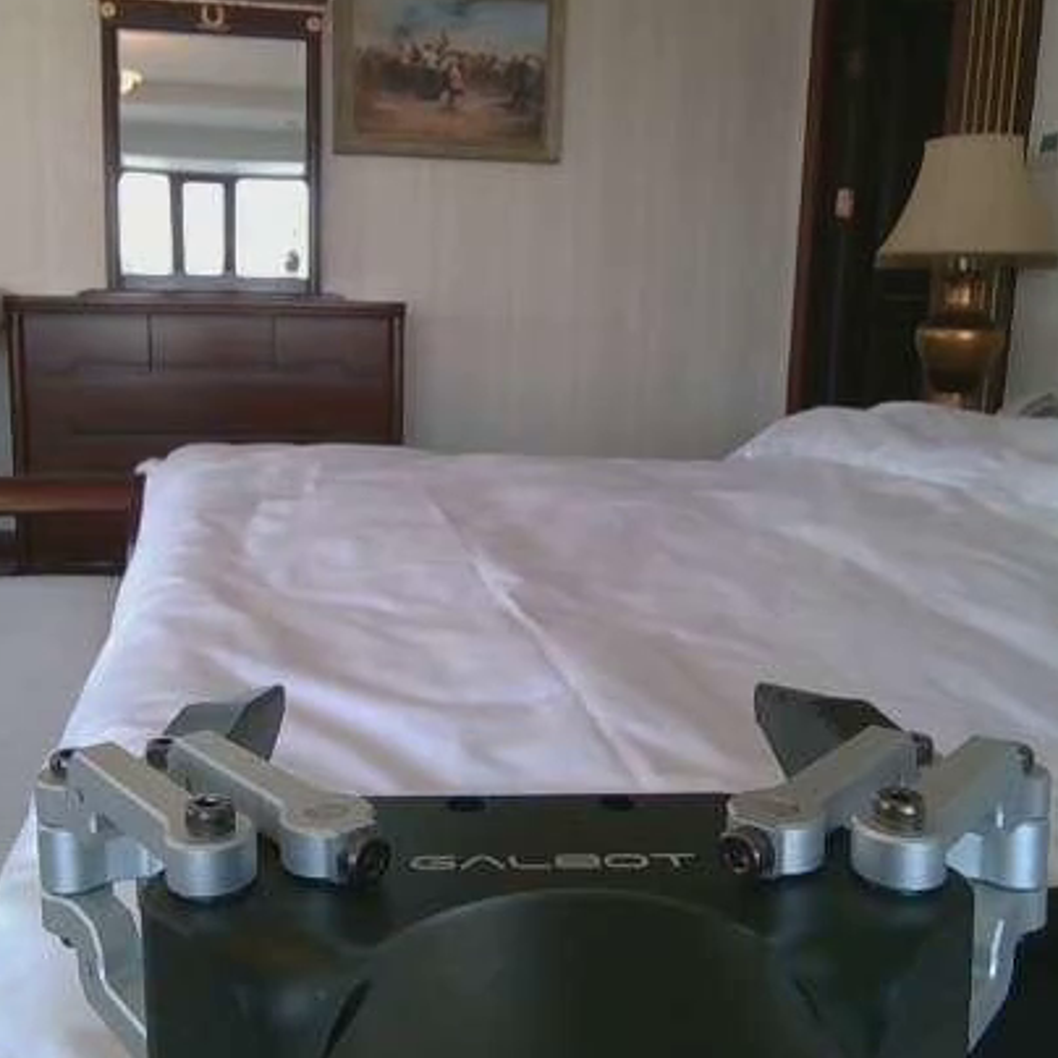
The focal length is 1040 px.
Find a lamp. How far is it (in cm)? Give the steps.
Pixel: (970, 221)
Edges: (922, 356), (1020, 139)
Span in pixels = √((1020 − 922)² + (356 − 139)²) = 238 px
Physical span ≈ 56.8 cm
Distance from the camera = focal length × physical span ÷ span in pixels = 1040 × 56.8 ÷ 238 = 248.2 cm
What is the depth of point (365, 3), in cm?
344.5
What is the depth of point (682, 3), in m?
3.685
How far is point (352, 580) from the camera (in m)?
0.919
